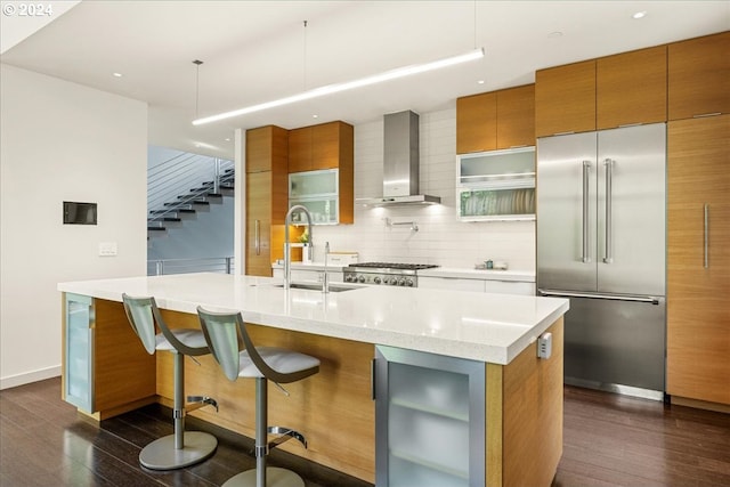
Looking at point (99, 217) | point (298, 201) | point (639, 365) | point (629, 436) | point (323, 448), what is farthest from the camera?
point (298, 201)

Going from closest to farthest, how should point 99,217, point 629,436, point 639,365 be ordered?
point 629,436 → point 639,365 → point 99,217

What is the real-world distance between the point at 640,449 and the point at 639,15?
9.56 feet

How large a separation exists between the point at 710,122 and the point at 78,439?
5.06 meters

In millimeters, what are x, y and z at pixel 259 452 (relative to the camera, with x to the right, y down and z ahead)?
(-511, 1010, 2053)

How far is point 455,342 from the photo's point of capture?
1.45m

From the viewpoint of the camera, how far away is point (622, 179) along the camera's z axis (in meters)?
3.59

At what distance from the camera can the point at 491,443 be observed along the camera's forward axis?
1.45m

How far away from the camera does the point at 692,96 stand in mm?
3328

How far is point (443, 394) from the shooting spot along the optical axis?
1.58 metres

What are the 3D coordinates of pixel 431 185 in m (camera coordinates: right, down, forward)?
(0.84, -0.73, 5.34)

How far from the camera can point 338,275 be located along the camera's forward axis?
17.4 ft

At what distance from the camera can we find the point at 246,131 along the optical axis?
621 cm

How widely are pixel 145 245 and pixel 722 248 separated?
5.59m

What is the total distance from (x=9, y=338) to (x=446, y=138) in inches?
195

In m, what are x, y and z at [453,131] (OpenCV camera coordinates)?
(1.07, -1.36, 5.15)

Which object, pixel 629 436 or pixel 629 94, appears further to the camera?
pixel 629 94

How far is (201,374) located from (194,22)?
2.53 metres

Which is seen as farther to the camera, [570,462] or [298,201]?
[298,201]

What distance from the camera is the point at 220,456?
2.54 meters

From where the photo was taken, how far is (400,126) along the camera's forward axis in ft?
17.2

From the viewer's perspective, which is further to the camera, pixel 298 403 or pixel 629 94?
pixel 629 94

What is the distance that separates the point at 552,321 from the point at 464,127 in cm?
318
